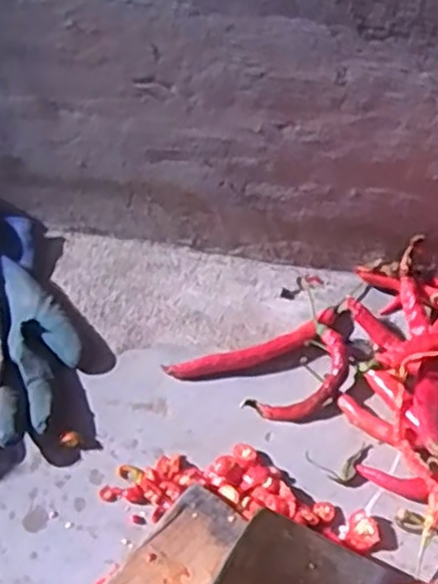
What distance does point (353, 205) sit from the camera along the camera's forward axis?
60.6 centimetres

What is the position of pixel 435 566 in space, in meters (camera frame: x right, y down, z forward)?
(0.161, 0.202, 0.516)

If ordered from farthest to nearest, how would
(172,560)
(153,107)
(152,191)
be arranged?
(152,191) > (153,107) > (172,560)

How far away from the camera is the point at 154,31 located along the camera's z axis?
0.52 meters

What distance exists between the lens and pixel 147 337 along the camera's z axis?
2.086 feet

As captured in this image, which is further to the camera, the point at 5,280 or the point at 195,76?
the point at 5,280

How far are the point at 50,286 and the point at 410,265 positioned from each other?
1.014ft

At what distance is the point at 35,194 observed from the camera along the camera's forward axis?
0.67 meters

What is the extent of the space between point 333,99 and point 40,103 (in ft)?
0.71

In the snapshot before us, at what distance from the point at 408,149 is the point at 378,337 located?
15.0cm

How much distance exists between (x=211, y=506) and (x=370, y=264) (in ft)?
0.83

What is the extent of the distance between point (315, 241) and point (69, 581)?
346mm

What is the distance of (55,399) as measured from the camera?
585 mm

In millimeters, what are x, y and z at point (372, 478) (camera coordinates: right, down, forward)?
(119, 143, 549)

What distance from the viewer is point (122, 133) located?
0.60 meters

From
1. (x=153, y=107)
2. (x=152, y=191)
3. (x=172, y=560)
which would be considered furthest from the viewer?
(x=152, y=191)

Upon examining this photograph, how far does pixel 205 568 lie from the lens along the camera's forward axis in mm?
497

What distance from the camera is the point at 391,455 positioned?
568mm

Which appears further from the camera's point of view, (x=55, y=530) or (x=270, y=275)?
(x=270, y=275)

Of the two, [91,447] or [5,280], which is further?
[5,280]

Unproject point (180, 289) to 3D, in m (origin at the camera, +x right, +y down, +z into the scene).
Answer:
(-0.034, 0.001, 0.661)

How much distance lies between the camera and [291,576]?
48.8cm

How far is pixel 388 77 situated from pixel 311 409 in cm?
24.2
